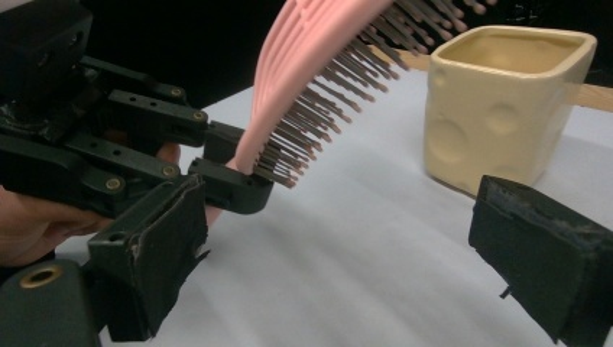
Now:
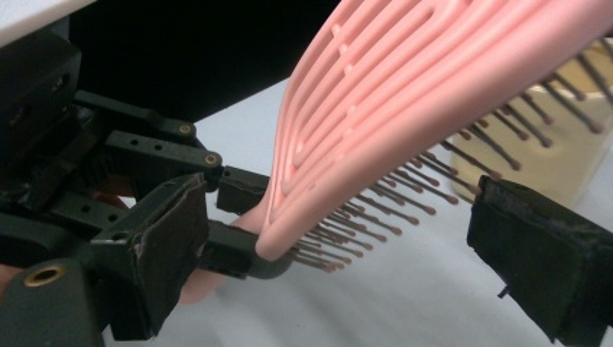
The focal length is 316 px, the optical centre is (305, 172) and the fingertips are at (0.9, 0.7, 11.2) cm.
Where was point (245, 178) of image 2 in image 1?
[228, 131]
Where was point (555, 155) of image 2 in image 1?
[510, 133]
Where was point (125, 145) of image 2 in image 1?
[124, 100]
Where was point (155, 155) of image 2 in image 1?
[150, 110]
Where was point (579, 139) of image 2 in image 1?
[529, 118]
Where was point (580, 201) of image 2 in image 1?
[539, 181]
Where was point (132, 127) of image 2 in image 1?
[130, 87]
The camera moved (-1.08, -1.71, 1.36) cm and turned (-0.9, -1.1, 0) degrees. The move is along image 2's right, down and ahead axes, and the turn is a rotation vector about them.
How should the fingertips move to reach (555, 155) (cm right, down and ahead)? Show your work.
Same point in image 1: (510, 133)
Lens distortion: small
Corrected for the turn = (510, 133) rotated by (0.9, 1.1, 0) degrees = (519, 127)
Shift in x = 519 − 555 = -36 px
Pixels from centre = 519 − 305 = 214 px
Depth = (focal length × move right − pixels from centre × move ahead) ÷ shift = (316 × (-1.08) − 214 × 1.36) ÷ (-36) = (-341.28 − 291.04) ÷ (-36) = -632.32 ÷ (-36) = 17.6 cm
Right of the camera ≈ 14.1 cm
Down from the camera ≈ -1.0 cm
Offset = (right, down, depth) − fingertips = (14.1, -1.0, 17.6) − (0.9, 0.7, 11.2) = (13.2, -1.7, 6.4) cm
Between the fingers? no
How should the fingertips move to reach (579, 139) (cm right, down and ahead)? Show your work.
Same point in image 1: (529, 118)
Lens distortion: small
Corrected for the turn = (529, 118) rotated by (0.9, 1.1, 0) degrees = (539, 112)
Shift in x = 539 − 579 = -40 px
Pixels from centre = 539 − 305 = 234 px
Depth = (focal length × move right − pixels from centre × move ahead) ÷ shift = (316 × (-1.08) − 234 × 1.36) ÷ (-40) = (-341.28 − 318.24) ÷ (-40) = -659.52 ÷ (-40) = 16.5 cm
Right of the camera = (x − centre x) × depth ÷ focal length = (579 − 305) × 16.5 ÷ 316 = 14.3 cm
Down from the camera = (y − centre y) × depth ÷ focal length = (139 − 172) × 16.5 ÷ 316 = -1.7 cm
Offset = (right, down, depth) − fingertips = (14.3, -1.7, 16.5) − (0.9, 0.7, 11.2) = (13.4, -2.4, 5.3) cm
Between the fingers? no
